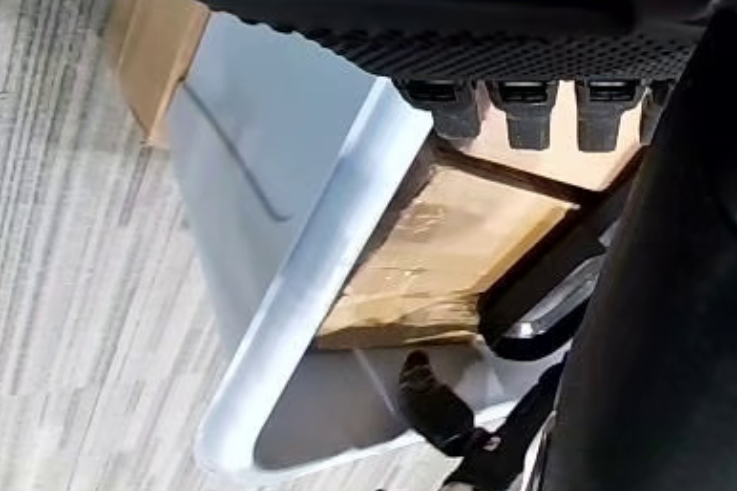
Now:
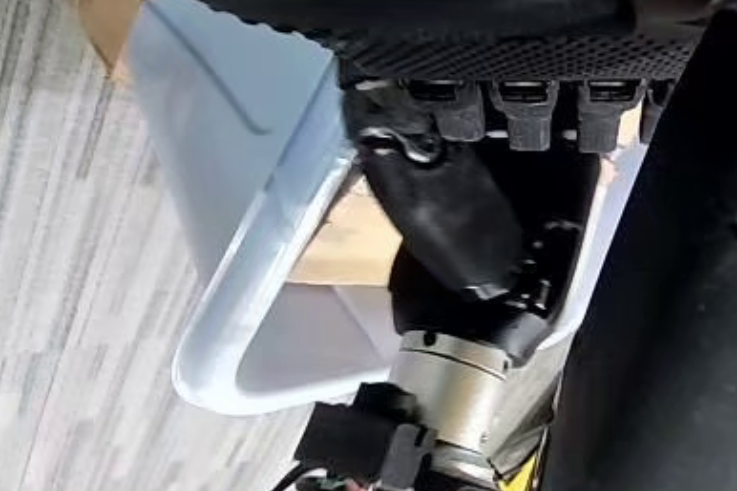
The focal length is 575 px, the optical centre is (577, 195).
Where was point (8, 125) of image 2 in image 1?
[56, 178]
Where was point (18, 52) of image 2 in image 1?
[65, 112]
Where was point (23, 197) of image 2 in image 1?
[69, 244]
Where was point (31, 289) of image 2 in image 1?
[74, 328]
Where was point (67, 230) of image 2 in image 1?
[109, 273]
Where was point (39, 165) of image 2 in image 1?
[84, 214]
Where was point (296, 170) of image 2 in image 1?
[300, 261]
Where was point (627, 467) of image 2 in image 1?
on the gripper
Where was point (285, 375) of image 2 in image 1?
[294, 443]
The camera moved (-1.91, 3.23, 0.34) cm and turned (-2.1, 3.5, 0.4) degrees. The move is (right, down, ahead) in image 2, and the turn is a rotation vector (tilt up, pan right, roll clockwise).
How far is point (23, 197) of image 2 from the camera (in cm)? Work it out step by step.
Same point in image 1: (69, 244)
Lens distortion: small
With the camera's turn undone = (69, 244) rotated by (2.1, -3.5, -0.4) degrees = (5, 229)
Disparity in y = 229 - 197 = 32 px
Pixels from centre = 229 - 195 = 34 px
Depth = (focal length * move down - pixels from centre * move ahead) / disparity = (575 * 3.23 - 34 * 0.34) / 32 = (1857.25 - 11.56) / 32 = 1845.69 / 32 = 57.7 cm
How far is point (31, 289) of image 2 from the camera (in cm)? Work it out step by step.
Same point in image 1: (74, 328)
Lens distortion: small
With the camera's turn undone = (74, 328) rotated by (2.1, -3.5, -0.4) degrees = (14, 317)
Disparity in y = 317 - 289 = 28 px
Pixels from centre = 317 - 195 = 122 px
Depth = (focal length * move down - pixels from centre * move ahead) / disparity = (575 * 3.23 - 122 * 0.34) / 28 = (1857.25 - 41.48) / 28 = 1815.77 / 28 = 64.8 cm
